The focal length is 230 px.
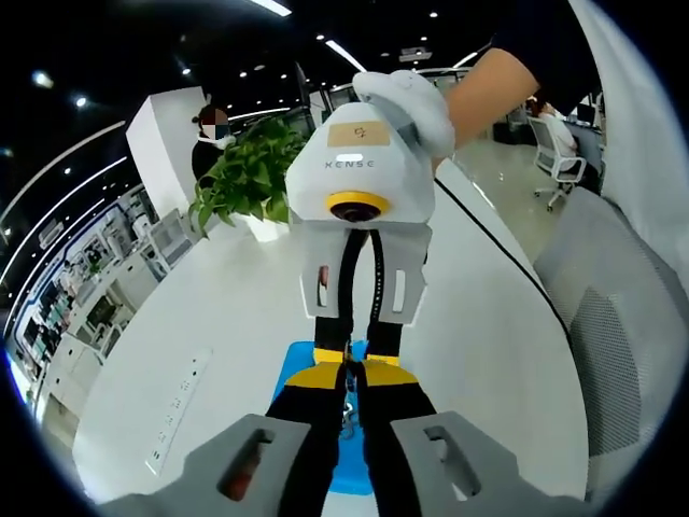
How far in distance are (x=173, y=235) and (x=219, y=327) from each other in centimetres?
224.2

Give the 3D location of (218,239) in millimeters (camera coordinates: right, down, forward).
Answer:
(-557, -87, 856)

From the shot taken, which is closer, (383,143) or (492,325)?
(383,143)

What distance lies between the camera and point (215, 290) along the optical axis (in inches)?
20.66

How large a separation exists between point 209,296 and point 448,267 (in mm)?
557

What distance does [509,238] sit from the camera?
14.45 inches

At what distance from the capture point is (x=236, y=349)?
342 millimetres

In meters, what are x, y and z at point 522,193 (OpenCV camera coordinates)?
(2.027, -0.776, 1.993)

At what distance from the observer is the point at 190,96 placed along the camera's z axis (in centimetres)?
206.3

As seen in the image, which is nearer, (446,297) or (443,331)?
(443,331)

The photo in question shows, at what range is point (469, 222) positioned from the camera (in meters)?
0.448

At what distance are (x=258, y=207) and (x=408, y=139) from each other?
497 mm

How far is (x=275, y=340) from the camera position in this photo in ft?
1.118

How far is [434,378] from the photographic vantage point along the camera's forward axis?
0.225 meters

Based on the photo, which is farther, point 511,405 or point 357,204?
point 511,405

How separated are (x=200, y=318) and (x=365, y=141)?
1.781ft

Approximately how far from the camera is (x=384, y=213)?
10.3 cm

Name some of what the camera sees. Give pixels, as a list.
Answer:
- container (347,474)
